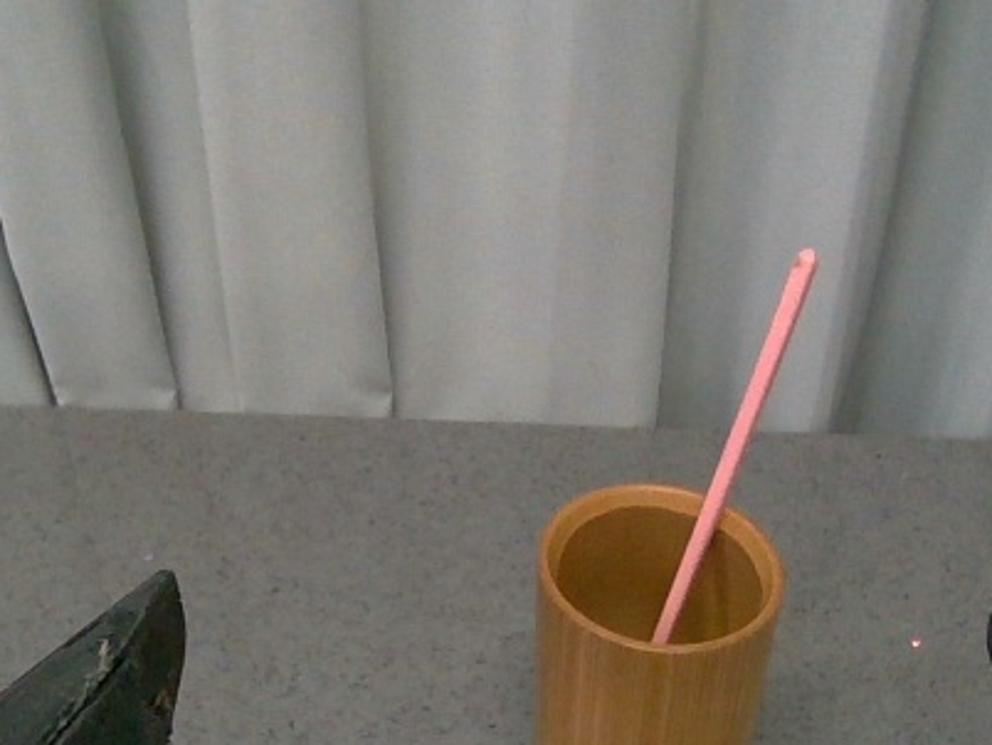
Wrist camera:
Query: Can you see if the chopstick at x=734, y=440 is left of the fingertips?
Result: No
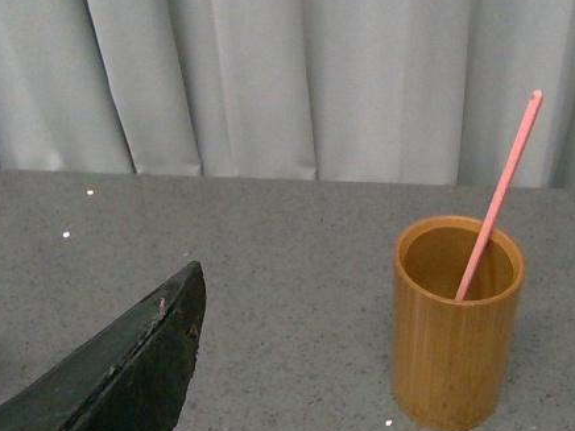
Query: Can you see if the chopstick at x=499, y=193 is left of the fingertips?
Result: No
